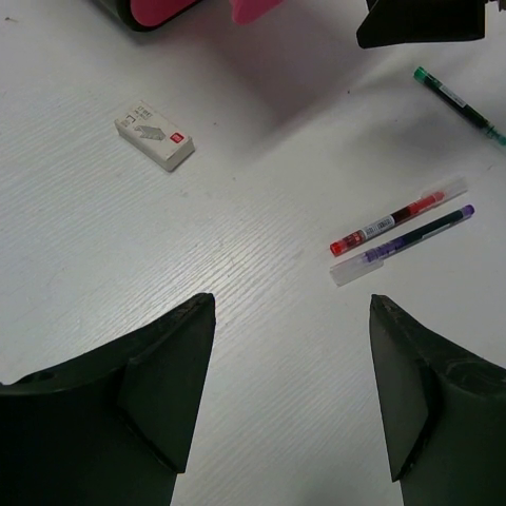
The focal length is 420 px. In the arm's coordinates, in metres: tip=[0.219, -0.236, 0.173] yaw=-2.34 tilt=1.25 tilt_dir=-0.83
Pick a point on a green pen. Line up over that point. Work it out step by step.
Green pen: pixel (461, 105)
Spot straight below the gripper: (258, 357)
Error right in the image ≈ 0.181 m
Error up in the image ≈ 0.238 m
Image right, in the arm's axes = (cos(yaw), sin(yaw)) = (cos(-2.34), sin(-2.34)) = (-0.696, -0.718)
Image up, in the arm's axes = (-sin(yaw), cos(yaw)) = (0.718, -0.696)
Move = error right × image right + error up × image up = 0.181 × (-0.696, -0.718) + 0.238 × (0.718, -0.696) = (0.045, -0.296) m
Target = tip + move = (0.219, -0.236) + (0.045, -0.296) = (0.264, -0.532) m
Distance to move = √(0.045² + (-0.296)²) = 0.299 m
Lined up before moving (within 0.02 m)? 0.299 ≥ 0.02, so no
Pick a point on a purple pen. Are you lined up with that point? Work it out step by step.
Purple pen: pixel (403, 245)
Spot straight below the gripper: (258, 357)
Error right in the image ≈ 0.114 m
Error up in the image ≈ 0.092 m
Image right, in the arm's axes = (cos(yaw), sin(yaw)) = (cos(-2.34), sin(-2.34)) = (-0.696, -0.718)
Image up, in the arm's axes = (-sin(yaw), cos(yaw)) = (0.718, -0.696)
Move = error right × image right + error up × image up = 0.114 × (-0.696, -0.718) + 0.092 × (0.718, -0.696) = (-0.013, -0.146) m
Target = tip + move = (0.219, -0.236) + (-0.013, -0.146) = (0.206, -0.382) m
Distance to move = √((-0.013)² + (-0.146)²) = 0.147 m
Lined up (within 0.02 m)? 0.147 ≥ 0.02, so no
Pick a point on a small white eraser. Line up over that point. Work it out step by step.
Small white eraser: pixel (154, 136)
Spot straight below the gripper: (258, 357)
Error right in the image ≈ -0.090 m
Error up in the image ≈ 0.163 m
Image right, in the arm's axes = (cos(yaw), sin(yaw)) = (cos(-2.34), sin(-2.34)) = (-0.696, -0.718)
Image up, in the arm's axes = (-sin(yaw), cos(yaw)) = (0.718, -0.696)
Move = error right × image right + error up × image up = -0.090 × (-0.696, -0.718) + 0.163 × (0.718, -0.696) = (0.180, -0.049) m
Target = tip + move = (0.219, -0.236) + (0.180, -0.049) = (0.399, -0.285) m
Distance to move = √(0.180² + (-0.049)²) = 0.187 m
Lined up before moving (within 0.02 m)? 0.187 ≥ 0.02, so no
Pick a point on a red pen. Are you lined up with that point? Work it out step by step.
Red pen: pixel (397, 216)
Spot straight below the gripper: (258, 357)
Error right in the image ≈ 0.110 m
Error up in the image ≈ 0.116 m
Image right, in the arm's axes = (cos(yaw), sin(yaw)) = (cos(-2.34), sin(-2.34)) = (-0.696, -0.718)
Image up, in the arm's axes = (-sin(yaw), cos(yaw)) = (0.718, -0.696)
Move = error right × image right + error up × image up = 0.110 × (-0.696, -0.718) + 0.116 × (0.718, -0.696) = (0.007, -0.160) m
Target = tip + move = (0.219, -0.236) + (0.007, -0.160) = (0.226, -0.396) m
Distance to move = √(0.007² + (-0.160)²) = 0.160 m
Lined up (within 0.02 m)? 0.160 ≥ 0.02, so no
